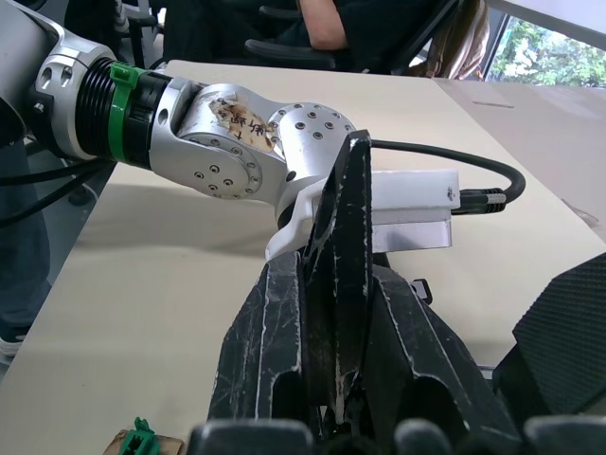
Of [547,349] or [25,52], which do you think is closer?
[547,349]

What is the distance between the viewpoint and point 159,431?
6.13 inches

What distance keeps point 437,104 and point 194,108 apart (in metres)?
0.399

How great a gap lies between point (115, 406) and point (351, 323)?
14.2cm

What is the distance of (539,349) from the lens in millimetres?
96

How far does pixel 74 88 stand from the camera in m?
0.191

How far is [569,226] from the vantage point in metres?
0.297

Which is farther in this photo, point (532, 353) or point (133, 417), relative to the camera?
point (133, 417)

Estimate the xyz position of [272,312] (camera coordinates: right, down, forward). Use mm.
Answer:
(-6, 16, 67)

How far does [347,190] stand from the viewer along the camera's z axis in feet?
0.237

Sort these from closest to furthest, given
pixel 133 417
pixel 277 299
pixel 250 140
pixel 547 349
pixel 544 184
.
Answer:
pixel 277 299 → pixel 547 349 → pixel 133 417 → pixel 250 140 → pixel 544 184

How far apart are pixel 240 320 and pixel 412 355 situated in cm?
3.0

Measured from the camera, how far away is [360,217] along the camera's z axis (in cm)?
7.2

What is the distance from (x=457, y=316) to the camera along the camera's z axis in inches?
8.26

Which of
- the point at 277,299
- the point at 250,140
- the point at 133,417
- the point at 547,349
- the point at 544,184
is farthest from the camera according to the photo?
the point at 544,184

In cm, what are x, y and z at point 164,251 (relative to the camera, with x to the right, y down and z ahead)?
(-9.2, 1.7, 24.3)

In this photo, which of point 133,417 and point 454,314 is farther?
point 454,314

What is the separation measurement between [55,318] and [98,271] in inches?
1.45

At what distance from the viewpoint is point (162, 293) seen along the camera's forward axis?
21.7 centimetres

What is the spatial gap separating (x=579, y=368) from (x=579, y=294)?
0.057ft

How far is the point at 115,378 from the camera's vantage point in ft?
0.567

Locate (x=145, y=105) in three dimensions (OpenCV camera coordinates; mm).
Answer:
(-85, -65, 198)

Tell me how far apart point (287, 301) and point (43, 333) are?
18.4cm
